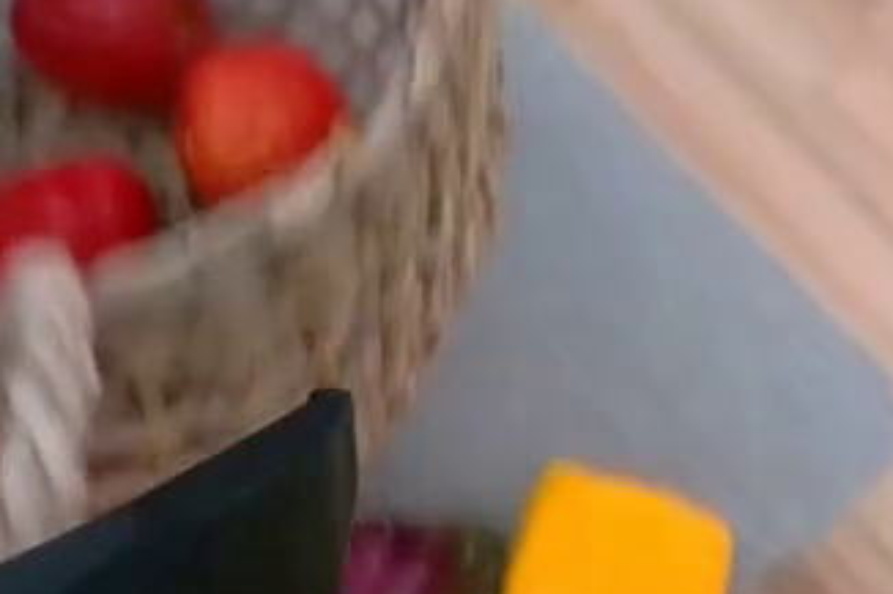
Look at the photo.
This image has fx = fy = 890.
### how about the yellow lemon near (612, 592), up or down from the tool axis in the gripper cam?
Down

